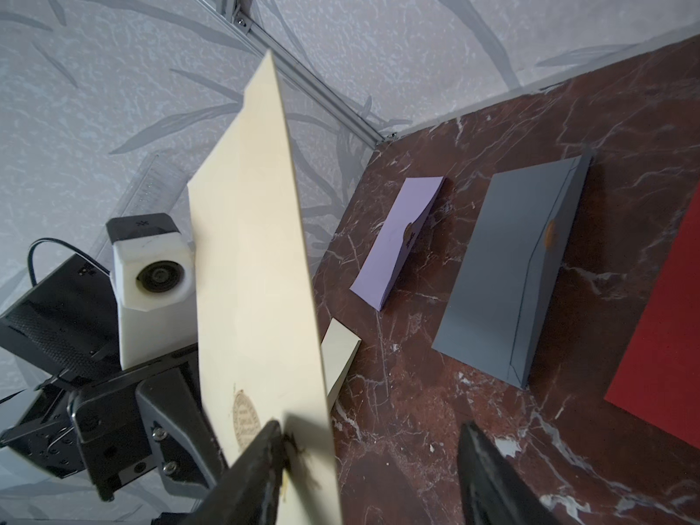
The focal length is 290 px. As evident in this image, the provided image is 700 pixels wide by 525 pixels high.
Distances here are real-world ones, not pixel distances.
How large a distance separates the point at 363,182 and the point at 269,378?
647 mm

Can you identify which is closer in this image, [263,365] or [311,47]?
[263,365]

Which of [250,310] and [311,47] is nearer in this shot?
[250,310]

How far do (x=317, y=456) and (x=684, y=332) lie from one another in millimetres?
243

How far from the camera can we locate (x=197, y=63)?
2.010ft

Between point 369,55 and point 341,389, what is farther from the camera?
point 369,55

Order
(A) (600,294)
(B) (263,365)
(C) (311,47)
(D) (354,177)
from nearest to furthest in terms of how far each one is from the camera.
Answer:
(B) (263,365) < (A) (600,294) < (C) (311,47) < (D) (354,177)

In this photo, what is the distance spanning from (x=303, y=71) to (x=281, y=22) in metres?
0.102

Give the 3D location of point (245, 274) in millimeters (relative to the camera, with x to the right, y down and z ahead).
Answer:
(-39, 4, 113)

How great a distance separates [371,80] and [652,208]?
0.514 metres

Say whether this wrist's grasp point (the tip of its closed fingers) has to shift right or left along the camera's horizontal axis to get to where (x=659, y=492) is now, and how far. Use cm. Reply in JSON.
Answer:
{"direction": "right", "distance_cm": 17.5}

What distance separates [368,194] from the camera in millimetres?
660

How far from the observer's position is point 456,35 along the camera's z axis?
16.12 inches

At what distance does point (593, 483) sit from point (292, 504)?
0.694 feet

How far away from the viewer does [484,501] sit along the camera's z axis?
0.071m

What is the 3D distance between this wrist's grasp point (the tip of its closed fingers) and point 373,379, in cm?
32.2

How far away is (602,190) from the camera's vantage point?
0.252 m

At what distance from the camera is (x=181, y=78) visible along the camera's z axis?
606mm

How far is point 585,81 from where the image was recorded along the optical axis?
0.314m

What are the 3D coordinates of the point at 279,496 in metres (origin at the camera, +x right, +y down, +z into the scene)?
(-0.022, 0.068, 0.093)

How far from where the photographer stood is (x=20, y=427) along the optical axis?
0.761ft

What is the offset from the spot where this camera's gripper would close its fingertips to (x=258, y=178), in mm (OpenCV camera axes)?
(-36, -77, 3)

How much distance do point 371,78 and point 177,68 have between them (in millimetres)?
379

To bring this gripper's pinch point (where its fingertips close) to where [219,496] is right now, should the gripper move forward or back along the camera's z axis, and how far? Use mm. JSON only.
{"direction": "back", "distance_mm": 28}

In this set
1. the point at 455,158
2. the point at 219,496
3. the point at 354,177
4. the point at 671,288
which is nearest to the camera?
the point at 219,496

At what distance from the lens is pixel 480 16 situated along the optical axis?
1.216 ft

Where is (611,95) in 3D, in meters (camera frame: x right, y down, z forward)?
(0.264, -0.157, 0.281)
